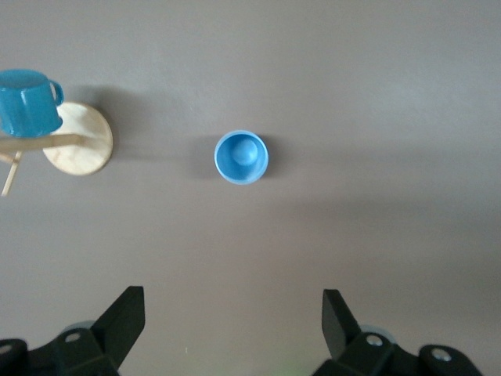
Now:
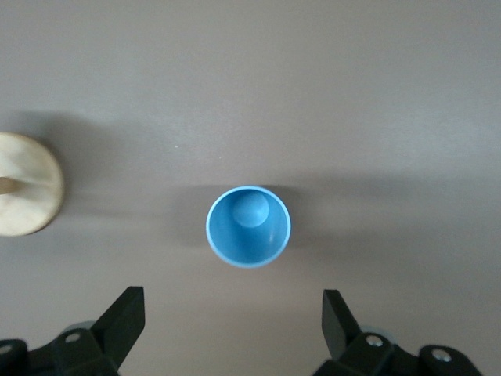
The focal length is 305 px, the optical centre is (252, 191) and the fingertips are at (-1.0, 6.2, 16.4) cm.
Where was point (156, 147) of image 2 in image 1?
[177, 109]
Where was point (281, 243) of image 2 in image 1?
[262, 167]
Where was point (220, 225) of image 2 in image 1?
[223, 160]
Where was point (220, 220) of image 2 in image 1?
[223, 157]
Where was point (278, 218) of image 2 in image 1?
[261, 154]
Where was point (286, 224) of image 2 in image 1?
[265, 156]
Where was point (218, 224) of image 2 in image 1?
[222, 159]
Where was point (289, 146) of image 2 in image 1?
[270, 107]
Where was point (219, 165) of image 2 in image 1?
[221, 121]
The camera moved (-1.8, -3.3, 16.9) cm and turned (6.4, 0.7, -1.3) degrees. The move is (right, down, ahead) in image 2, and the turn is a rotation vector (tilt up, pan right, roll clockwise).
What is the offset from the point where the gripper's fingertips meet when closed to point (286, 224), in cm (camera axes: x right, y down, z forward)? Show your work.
Match in image 1: (265, 156)
Lens distortion: small
Without the rotation = (265, 156) rotated by (-6.4, -0.7, 1.3) degrees = (262, 190)
Shift in y = 190 - 224 = -34 px
Pixels from centre = 190 - 191 = -1 px
Depth = (focal length * move down - pixels from centre * move ahead) / shift = (305 * (-3.3) - (-1) * 16.9) / (-34) = (-1006.5 - (-16.9)) / (-34) = -989.6 / (-34) = 29.1 cm
Right of the camera = (x - centre x) * depth / focal length = (286 - 252) * 29.1 / 305 = 3.2 cm
Down from the camera = (y - centre y) * depth / focal length = (224 - 191) * 29.1 / 305 = 3.1 cm
From the fingertips = (right, down, depth) - fingertips = (3.2, 3.1, 29.1) - (-1.0, 6.2, 16.4) = (4.2, -3.1, 12.7) cm
Is that point where the fingertips would close? no
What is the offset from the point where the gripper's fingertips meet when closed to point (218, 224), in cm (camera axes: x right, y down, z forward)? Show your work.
Match in image 1: (222, 159)
Lens distortion: small
Without the rotation = (222, 159) rotated by (-6.4, -0.7, 1.3) degrees = (219, 192)
Shift in y = 192 - 224 = -32 px
Pixels from centre = 192 - 191 = 1 px
Depth = (focal length * move down - pixels from centre * move ahead) / shift = (305 * (-3.3) - 1 * 16.9) / (-32) = (-1006.5 - 16.9) / (-32) = -1023.4 / (-32) = 32.0 cm
Right of the camera = (x - centre x) * depth / focal length = (218 - 252) * 32.0 / 305 = -3.6 cm
Down from the camera = (y - centre y) * depth / focal length = (224 - 191) * 32.0 / 305 = 3.5 cm
From the fingertips = (right, down, depth) - fingertips = (-3.6, 3.5, 32.0) - (-1.0, 6.2, 16.4) = (-2.6, -2.7, 15.6) cm
Is that point where the fingertips would close? no
